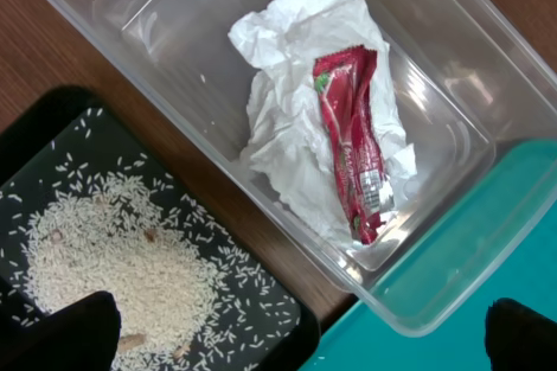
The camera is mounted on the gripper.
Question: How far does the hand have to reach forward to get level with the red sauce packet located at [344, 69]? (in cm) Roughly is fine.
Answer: ~21 cm

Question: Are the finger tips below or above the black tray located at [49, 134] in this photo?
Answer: Below

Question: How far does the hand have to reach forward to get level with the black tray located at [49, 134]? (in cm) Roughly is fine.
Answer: ~21 cm

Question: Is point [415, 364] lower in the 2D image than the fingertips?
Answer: Yep

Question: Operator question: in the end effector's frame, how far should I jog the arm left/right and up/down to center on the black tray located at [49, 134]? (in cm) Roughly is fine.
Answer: Left by 20 cm and down by 3 cm

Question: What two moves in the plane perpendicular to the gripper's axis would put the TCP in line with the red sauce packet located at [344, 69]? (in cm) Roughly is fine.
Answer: Right by 3 cm and up by 2 cm

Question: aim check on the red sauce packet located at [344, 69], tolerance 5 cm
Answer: Yep

